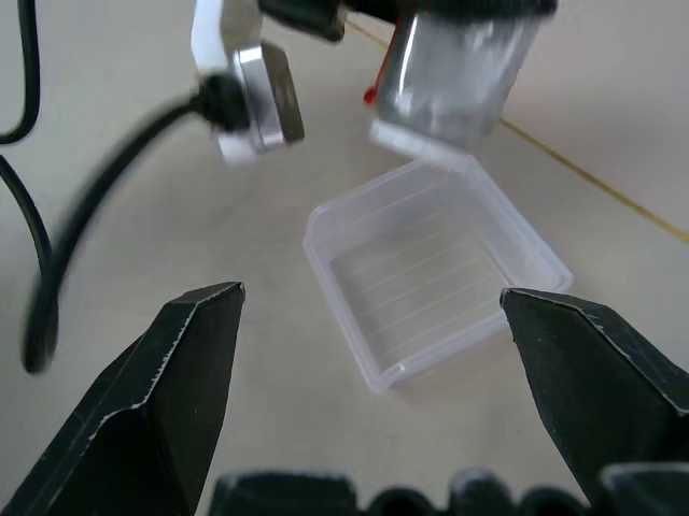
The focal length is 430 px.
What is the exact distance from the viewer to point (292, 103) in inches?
5.79

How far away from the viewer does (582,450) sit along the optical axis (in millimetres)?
74

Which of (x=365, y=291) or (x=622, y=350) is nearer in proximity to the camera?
(x=622, y=350)

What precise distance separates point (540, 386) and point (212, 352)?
0.217 feet

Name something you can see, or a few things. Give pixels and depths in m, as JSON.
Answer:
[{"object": "box", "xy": [431, 281], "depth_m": 0.259}]

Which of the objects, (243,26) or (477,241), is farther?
(477,241)

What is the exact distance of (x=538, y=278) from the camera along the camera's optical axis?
0.245 metres

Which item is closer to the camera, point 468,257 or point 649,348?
point 649,348

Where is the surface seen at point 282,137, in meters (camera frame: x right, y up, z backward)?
(-0.018, 0.040, -0.139)

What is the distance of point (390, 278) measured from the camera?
10.42 inches

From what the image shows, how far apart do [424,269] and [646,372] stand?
0.203 metres

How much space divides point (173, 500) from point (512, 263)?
9.07 inches

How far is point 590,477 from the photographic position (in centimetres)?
7.2

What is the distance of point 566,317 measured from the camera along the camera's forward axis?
78 mm

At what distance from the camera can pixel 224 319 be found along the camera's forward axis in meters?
0.088

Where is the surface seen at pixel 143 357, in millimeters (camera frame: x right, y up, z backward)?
(-29, -15, -64)

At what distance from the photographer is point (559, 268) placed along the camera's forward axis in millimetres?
241

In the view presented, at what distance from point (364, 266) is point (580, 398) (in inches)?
7.90
